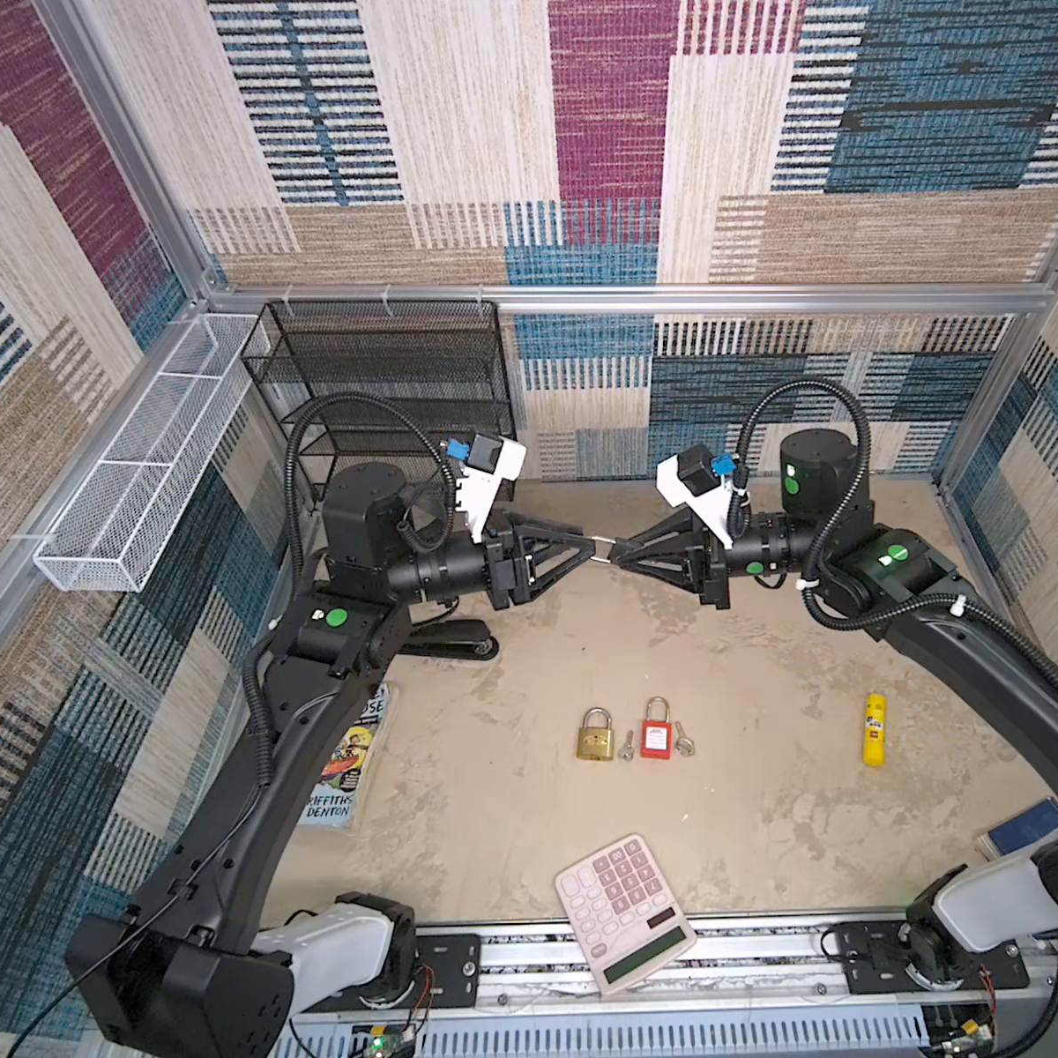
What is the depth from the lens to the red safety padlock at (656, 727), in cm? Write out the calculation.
Actual size ≈ 9.3 cm
Edge pixels: (656, 694), (656, 760)
Size in pixels = 760 − 694 = 66 px
Focal length ≈ 670 px
Distance from the camera = focal length × actual size / size in pixels = 670 × 9.3 / 66 = 94.4 cm
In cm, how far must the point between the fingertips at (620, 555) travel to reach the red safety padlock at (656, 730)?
35.7
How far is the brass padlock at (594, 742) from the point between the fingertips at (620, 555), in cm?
36.3
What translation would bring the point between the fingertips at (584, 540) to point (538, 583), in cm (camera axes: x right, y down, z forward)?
-4.0, 3.8, -4.1
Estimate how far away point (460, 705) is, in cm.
95.9
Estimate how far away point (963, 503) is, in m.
1.250
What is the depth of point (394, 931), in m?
0.647
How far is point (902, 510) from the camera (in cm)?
120.6
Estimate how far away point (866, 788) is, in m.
0.879
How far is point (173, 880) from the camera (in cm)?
39.5
